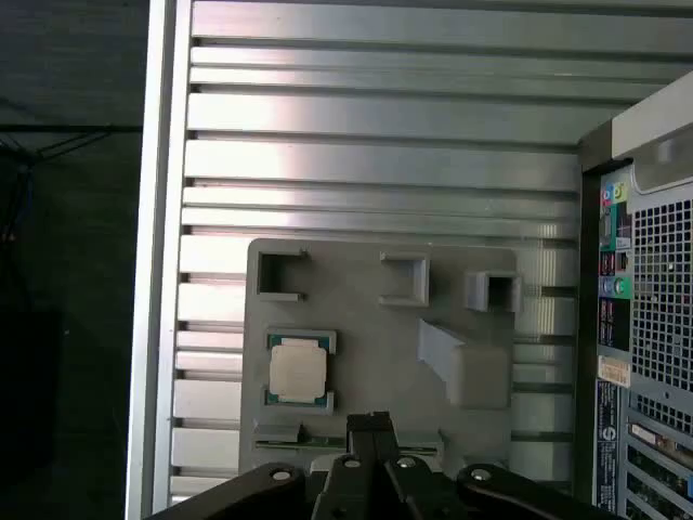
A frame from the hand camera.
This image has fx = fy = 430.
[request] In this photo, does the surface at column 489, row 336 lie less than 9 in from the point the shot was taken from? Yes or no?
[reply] no
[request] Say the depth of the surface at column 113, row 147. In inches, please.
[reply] Looks like 48.3 in.
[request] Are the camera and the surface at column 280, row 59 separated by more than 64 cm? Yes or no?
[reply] no
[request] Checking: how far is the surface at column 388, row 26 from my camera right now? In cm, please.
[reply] 36.1 cm, roughly.
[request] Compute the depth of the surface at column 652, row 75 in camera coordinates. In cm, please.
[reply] It's 35.6 cm away.
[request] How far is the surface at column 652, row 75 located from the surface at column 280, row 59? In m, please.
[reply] My estimate is 0.312 m.
